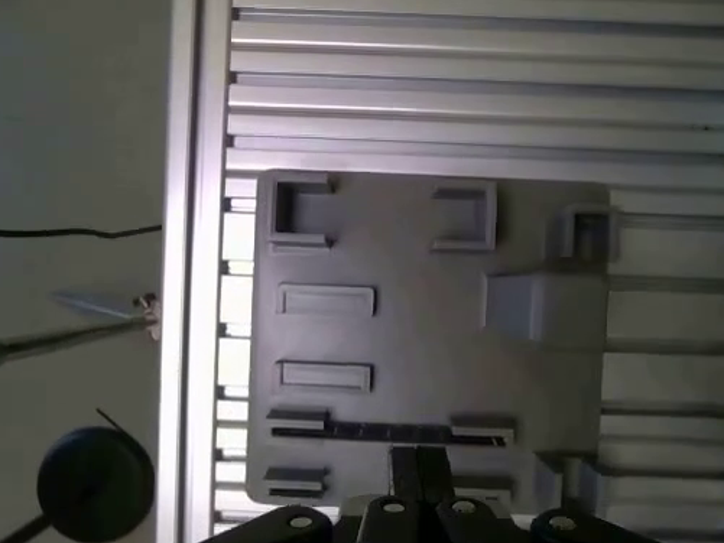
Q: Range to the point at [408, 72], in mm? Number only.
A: 359
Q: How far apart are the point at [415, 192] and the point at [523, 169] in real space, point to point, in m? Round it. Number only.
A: 0.07
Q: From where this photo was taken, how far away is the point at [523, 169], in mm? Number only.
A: 355
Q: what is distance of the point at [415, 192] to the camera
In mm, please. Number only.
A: 351
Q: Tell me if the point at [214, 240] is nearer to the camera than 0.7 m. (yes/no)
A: yes
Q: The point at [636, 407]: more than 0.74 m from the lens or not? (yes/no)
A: no
